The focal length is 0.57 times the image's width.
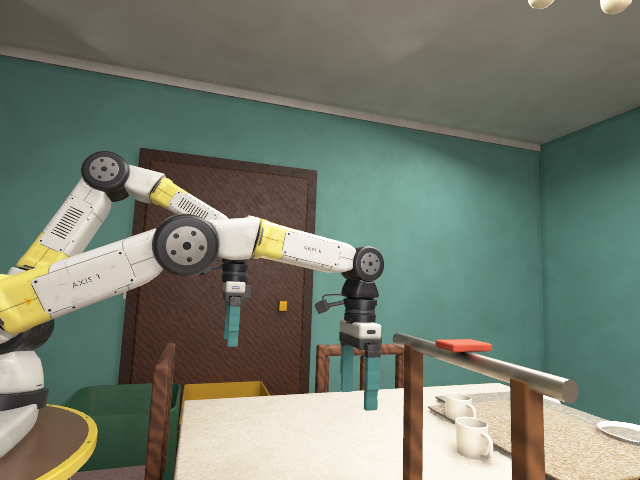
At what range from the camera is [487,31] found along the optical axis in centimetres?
219.4

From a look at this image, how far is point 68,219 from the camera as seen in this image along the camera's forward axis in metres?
0.866

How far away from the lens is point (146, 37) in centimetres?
236.5

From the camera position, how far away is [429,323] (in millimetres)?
3305

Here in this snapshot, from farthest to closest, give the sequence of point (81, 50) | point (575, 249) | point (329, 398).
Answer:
point (575, 249) > point (81, 50) > point (329, 398)

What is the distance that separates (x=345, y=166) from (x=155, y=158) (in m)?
1.486

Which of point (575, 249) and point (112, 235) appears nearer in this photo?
point (112, 235)

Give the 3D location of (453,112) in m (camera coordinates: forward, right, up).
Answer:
(3.229, 1.146, 1.094)

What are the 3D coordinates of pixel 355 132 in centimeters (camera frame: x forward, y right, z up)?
(326.0, 30.8, 93.2)

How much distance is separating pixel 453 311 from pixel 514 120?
1785mm

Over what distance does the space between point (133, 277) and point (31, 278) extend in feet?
0.434

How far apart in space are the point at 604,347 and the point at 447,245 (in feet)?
4.931

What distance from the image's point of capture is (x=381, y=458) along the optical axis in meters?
0.968

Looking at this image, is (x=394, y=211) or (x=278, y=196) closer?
(x=278, y=196)

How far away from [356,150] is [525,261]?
79.58 inches

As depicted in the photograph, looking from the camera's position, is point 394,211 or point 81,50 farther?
point 394,211

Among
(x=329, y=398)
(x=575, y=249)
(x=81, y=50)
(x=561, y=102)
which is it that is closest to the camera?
(x=329, y=398)

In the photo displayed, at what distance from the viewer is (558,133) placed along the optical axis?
3581 millimetres

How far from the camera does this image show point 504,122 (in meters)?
3.387

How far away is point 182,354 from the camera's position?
263.4 centimetres

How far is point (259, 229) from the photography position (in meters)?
0.672

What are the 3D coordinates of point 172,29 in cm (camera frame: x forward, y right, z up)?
(227.9, -89.4, 127.5)

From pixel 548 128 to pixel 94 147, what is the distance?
12.478ft
